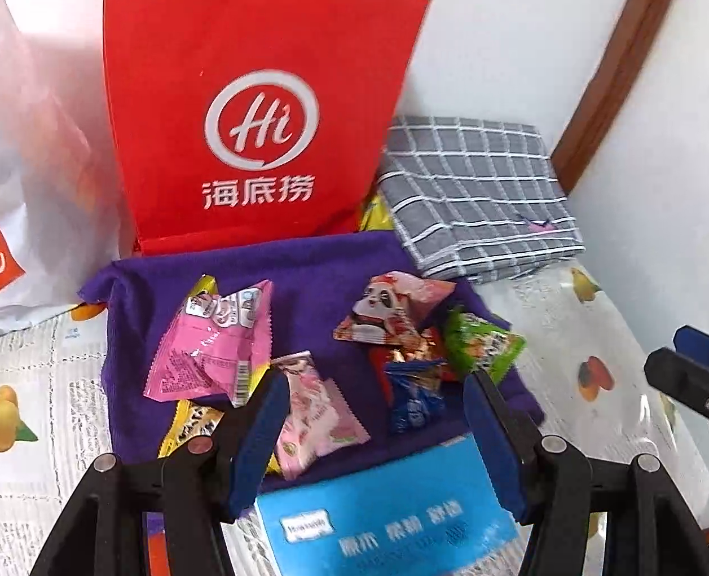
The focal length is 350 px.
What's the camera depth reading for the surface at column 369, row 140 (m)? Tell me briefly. The depth is 0.276 meters.
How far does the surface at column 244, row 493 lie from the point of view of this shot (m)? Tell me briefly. The depth is 0.070 meters.
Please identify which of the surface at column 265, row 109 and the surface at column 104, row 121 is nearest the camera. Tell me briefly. The surface at column 265, row 109 is in front.
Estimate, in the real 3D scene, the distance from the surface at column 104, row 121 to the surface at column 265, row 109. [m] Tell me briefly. Approximately 0.199 meters.
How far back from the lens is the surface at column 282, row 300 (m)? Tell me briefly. Roughly 0.315 meters.
